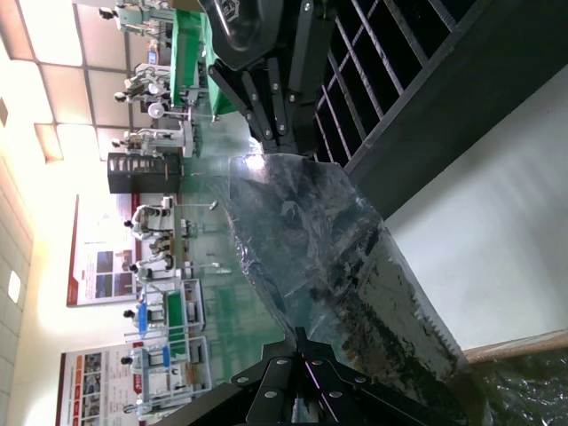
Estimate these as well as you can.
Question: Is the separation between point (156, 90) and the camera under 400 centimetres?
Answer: no

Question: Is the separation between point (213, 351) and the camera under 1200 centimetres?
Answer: yes

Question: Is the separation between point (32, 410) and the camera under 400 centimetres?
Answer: no

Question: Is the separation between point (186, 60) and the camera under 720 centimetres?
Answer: yes

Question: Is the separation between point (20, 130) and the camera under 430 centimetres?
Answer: no

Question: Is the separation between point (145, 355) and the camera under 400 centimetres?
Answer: no

